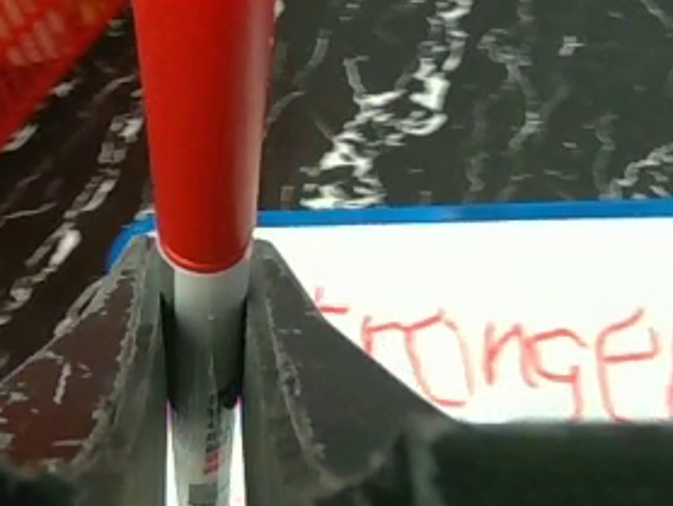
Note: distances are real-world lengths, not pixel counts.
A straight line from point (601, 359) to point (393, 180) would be 25 centimetres long.
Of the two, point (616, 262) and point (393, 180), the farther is point (393, 180).
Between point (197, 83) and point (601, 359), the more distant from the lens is point (601, 359).
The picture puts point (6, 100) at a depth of 62 centimetres.
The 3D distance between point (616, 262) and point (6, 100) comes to 46 centimetres.
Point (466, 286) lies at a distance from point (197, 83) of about 24 centimetres.
